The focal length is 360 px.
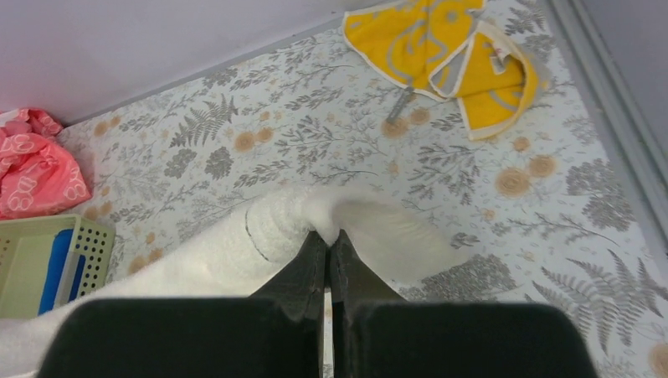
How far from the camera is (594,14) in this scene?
49.9 cm

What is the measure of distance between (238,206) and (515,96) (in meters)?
0.444

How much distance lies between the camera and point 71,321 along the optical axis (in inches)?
1.31

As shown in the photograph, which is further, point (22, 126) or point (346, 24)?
point (22, 126)

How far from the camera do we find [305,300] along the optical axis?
0.075 meters

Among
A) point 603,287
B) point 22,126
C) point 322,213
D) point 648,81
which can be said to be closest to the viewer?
point 322,213

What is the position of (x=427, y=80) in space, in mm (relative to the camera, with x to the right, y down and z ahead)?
(140, -163, 544)

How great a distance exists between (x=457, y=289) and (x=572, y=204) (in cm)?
17.0

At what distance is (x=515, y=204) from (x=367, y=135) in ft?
0.744

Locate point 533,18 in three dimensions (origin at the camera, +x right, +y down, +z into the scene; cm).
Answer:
(29.1, -24.9, 52.7)

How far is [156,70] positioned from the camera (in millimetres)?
737

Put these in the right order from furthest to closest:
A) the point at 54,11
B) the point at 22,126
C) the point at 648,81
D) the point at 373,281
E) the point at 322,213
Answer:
the point at 22,126
the point at 54,11
the point at 648,81
the point at 322,213
the point at 373,281

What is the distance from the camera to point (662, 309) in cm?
37.4

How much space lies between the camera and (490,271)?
440mm

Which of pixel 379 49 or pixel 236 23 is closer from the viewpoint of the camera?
pixel 379 49

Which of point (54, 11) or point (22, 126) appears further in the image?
point (22, 126)

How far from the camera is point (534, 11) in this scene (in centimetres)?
53.0

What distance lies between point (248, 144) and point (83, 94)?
1.434 feet

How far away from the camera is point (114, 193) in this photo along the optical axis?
0.705 m

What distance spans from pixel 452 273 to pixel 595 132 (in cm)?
25.0

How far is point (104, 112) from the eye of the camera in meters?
0.799

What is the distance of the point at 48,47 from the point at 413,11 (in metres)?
0.650

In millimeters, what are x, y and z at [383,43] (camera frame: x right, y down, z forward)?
(81, -239, 594)
